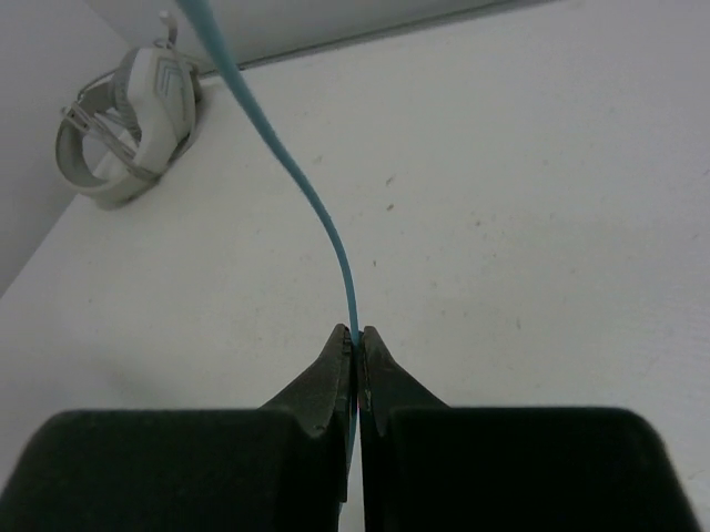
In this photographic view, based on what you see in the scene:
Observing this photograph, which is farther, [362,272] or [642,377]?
[362,272]

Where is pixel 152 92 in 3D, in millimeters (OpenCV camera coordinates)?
(-226, -201, 486)

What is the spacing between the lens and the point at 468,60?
1.187 feet

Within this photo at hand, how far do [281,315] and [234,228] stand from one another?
0.124 m

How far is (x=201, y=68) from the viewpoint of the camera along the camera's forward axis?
64.0 cm

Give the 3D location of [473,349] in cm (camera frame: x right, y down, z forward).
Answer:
(6.5, 4.3, 23.8)

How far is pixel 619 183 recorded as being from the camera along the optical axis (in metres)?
0.243

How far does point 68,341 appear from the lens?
44.9 cm

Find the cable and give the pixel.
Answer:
[316, 205]

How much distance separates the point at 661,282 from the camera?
0.680 ft

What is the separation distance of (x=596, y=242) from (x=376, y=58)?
11.87 inches

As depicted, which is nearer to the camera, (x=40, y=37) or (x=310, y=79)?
(x=310, y=79)

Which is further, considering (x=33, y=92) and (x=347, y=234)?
(x=33, y=92)

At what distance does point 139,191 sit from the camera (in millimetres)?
535

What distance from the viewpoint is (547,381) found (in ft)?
0.692

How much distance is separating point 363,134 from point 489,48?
0.126 metres

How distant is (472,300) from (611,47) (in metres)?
0.208

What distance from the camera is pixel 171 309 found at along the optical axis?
39.0 cm
